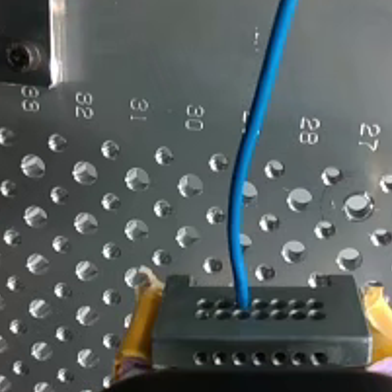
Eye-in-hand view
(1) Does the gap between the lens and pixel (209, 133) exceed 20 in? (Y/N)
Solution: N
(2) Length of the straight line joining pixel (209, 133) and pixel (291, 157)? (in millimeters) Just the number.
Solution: 30
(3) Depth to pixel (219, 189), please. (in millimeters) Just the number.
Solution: 211
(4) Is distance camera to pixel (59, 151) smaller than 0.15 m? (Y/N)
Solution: N
